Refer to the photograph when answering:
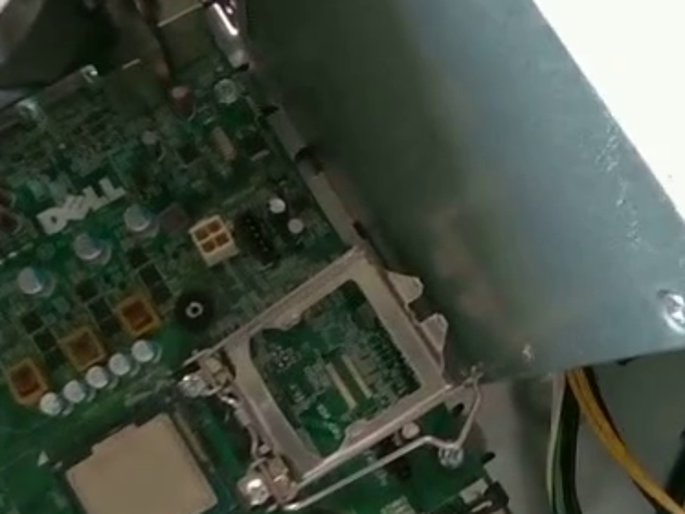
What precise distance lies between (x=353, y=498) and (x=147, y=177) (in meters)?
0.116

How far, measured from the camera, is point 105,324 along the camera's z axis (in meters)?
0.213

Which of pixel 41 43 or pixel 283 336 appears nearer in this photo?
pixel 41 43

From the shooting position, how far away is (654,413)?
232 millimetres

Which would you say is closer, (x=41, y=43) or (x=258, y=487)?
(x=41, y=43)

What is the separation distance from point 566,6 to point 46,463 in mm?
185

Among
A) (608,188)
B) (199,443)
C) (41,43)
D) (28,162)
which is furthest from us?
(28,162)

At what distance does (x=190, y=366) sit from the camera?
21.4cm

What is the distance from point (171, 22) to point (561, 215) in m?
0.143

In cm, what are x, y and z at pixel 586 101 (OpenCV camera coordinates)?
(3.0, -1.9, 9.1)

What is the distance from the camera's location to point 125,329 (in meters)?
0.211

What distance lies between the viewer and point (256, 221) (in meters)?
0.225

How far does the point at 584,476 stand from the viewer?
0.226 meters

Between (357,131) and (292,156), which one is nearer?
(357,131)

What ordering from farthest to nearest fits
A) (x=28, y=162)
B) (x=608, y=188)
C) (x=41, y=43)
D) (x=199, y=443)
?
(x=28, y=162)
(x=199, y=443)
(x=41, y=43)
(x=608, y=188)

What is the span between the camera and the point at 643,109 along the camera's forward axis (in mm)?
87

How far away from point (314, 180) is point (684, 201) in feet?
0.510

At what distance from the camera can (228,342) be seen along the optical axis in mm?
208

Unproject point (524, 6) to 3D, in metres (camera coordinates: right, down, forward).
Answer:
(0.022, -0.031, 0.092)

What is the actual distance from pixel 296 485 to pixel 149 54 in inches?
5.08

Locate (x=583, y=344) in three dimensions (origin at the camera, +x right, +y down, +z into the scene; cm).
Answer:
(4.2, 1.5, 12.7)

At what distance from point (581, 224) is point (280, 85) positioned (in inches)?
5.75

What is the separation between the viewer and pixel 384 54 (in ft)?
0.467
